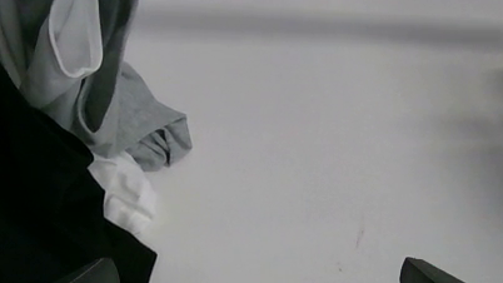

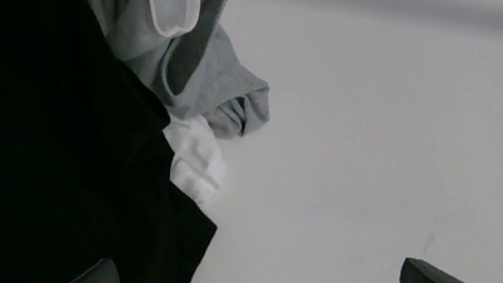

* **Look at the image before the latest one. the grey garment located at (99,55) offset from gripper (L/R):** left: 101 mm
